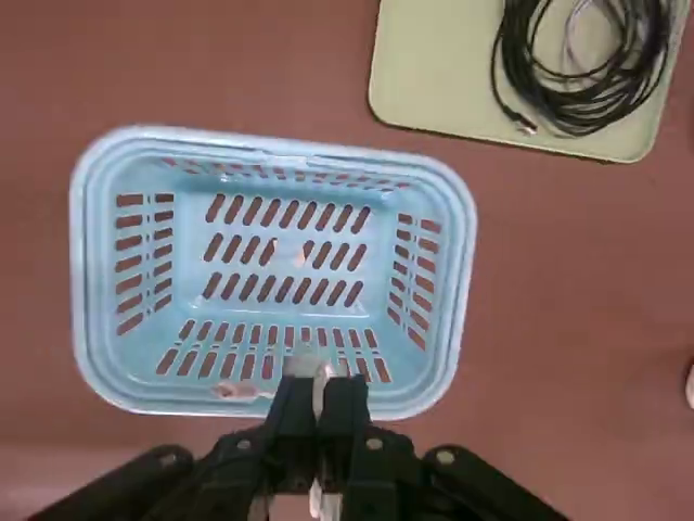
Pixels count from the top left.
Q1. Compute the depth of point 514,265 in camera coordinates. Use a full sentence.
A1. Looking through the camera, point 514,265 is about 55.5 cm away.

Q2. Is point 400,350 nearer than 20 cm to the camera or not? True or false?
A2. False.

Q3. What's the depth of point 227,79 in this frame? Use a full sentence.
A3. Point 227,79 sits 47.2 cm from the camera.

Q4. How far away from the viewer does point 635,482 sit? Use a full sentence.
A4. Point 635,482 lies at roughly 65.0 cm from the camera.

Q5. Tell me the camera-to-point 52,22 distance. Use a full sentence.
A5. The distance from the camera to point 52,22 is 44.1 cm.

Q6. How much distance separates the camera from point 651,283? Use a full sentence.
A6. The z-distance from the camera to point 651,283 is 58.5 cm.

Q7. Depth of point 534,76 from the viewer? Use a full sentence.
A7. The z-distance from the camera to point 534,76 is 50.0 cm.

